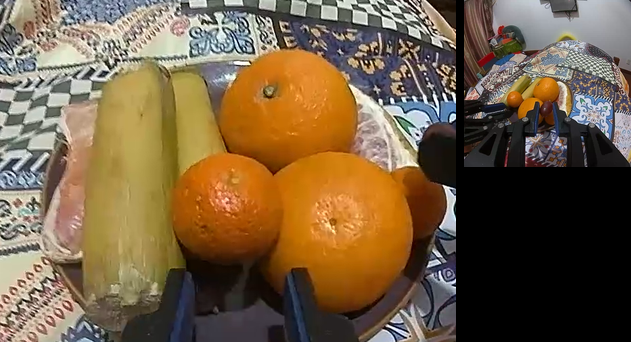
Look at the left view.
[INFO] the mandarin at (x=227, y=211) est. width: 0.037 metres
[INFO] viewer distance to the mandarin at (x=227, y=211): 0.128 metres
